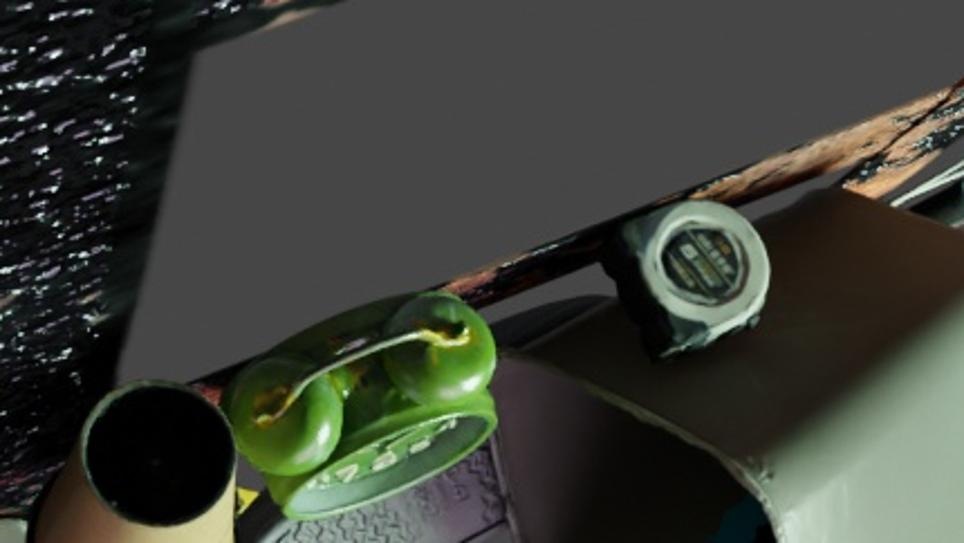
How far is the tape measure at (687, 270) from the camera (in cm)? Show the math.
Endpoints: (622, 305), (763, 239)
Real span: about 6.9 cm
Span in the image = sqrt((763 - 622)^2 + (305 - 239)^2) = 156 px
Focal length: about 2060 px
Depth = focal length * real span / span in the image = 2060 * 6.9 / 156 = 91.1 cm
